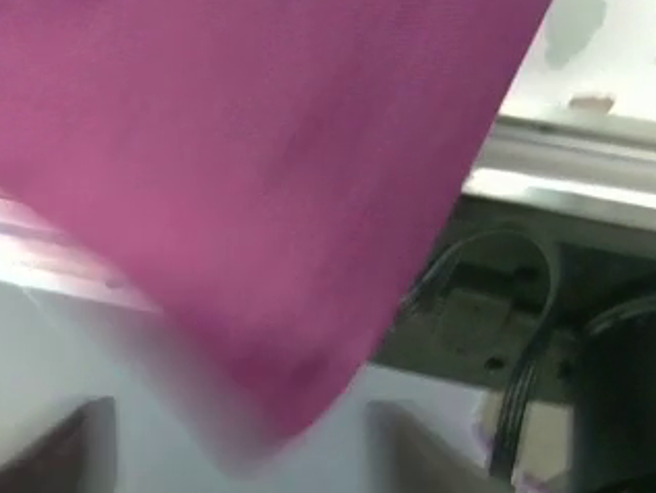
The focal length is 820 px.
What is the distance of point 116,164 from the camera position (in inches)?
9.97

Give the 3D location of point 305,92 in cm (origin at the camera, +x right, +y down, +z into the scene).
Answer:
(-0.7, -4.1, 22.1)

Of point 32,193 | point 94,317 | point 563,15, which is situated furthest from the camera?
point 94,317

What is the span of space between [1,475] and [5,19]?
17.2 cm

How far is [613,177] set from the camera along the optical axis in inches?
8.58

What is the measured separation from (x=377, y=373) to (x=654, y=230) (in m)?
0.111

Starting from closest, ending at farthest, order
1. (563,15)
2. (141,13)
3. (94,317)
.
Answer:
1. (563,15)
2. (141,13)
3. (94,317)

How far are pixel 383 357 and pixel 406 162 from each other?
0.080 meters

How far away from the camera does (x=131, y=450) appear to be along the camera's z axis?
0.372 m

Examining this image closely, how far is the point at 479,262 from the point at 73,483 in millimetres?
163

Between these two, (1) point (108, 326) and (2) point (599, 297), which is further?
(1) point (108, 326)

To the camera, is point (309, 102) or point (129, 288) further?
point (129, 288)

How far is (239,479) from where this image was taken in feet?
1.207

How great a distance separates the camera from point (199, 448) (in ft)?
1.165

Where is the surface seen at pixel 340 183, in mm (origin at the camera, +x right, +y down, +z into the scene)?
(3, -18, 236)

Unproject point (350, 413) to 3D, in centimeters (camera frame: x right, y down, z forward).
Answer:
(0.8, 6.5, 31.4)

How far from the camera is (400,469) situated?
4.22 inches

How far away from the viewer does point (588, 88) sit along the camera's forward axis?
0.667ft

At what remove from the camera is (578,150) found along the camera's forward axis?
8.47 inches

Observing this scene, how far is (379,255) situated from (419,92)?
0.054 m

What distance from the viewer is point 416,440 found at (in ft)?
0.371

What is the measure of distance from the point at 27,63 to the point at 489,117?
0.435 feet

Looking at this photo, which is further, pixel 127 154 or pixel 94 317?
pixel 94 317
